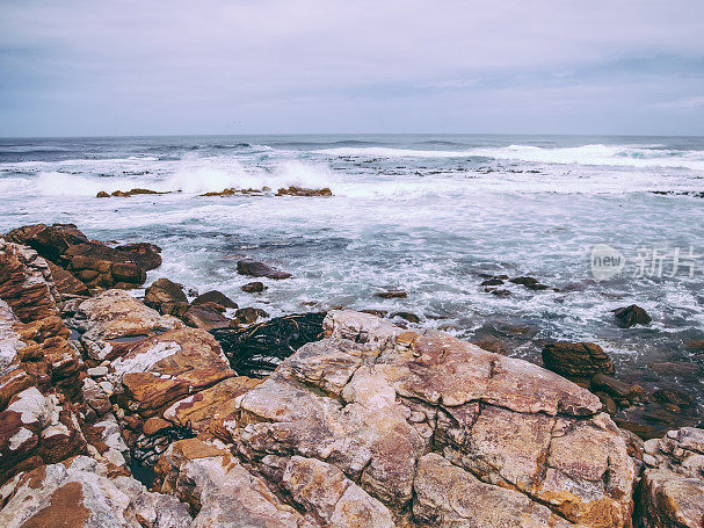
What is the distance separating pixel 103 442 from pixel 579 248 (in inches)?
526

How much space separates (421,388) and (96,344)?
4838 millimetres

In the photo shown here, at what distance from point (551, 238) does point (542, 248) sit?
5.35 ft

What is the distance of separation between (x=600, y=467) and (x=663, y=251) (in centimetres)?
1250

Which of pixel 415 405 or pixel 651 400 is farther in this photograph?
pixel 651 400

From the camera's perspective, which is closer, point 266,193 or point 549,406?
point 549,406

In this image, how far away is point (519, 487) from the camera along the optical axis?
3.09 meters

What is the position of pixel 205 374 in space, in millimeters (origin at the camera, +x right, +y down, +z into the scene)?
(-1819, 1389, 5247)

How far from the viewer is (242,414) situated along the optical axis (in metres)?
3.96

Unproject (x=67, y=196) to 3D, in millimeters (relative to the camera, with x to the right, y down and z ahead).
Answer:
(-16248, -3885, 24577)

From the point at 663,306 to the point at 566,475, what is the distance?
24.4 ft

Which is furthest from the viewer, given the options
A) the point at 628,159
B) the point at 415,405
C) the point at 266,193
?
the point at 628,159

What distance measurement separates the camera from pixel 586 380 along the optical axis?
5.99 m

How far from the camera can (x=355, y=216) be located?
18986 millimetres

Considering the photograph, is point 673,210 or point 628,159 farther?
point 628,159

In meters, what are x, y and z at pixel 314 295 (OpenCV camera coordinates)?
(-0.83, 0.73, 9.54)

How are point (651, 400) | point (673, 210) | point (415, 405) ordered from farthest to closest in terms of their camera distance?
point (673, 210) > point (651, 400) > point (415, 405)

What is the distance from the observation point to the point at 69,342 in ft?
17.2

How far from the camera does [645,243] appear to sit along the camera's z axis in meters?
13.3

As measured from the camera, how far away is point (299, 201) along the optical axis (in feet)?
76.4

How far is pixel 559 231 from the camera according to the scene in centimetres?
1511

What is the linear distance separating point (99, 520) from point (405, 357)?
2.90 metres

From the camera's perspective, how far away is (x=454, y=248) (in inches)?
520
